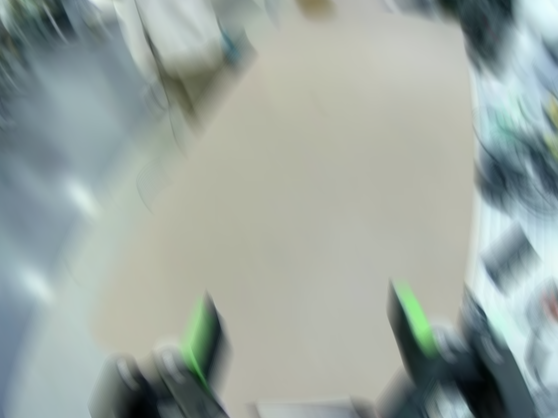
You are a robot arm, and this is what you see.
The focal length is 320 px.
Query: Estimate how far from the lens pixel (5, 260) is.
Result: About 64.0 inches
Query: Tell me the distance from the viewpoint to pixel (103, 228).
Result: About 63.8 inches
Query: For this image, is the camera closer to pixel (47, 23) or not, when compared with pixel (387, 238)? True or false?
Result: False
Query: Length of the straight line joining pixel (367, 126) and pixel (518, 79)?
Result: About 22.4 inches
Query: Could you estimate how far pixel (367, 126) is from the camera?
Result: About 24.0 inches
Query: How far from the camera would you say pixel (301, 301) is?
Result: About 18.4 inches
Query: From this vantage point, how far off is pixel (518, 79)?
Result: About 26.4 inches
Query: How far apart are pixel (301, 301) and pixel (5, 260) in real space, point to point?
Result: About 90.2 inches
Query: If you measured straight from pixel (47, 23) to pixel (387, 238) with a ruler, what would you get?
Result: About 196.3 inches
